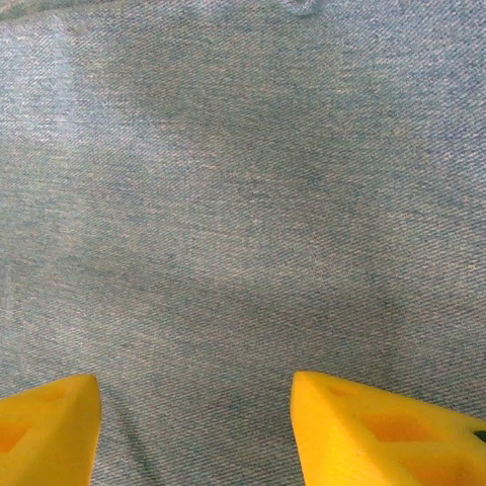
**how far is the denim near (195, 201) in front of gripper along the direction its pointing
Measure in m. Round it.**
0.05

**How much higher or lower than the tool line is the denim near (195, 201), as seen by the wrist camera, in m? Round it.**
0.03 up

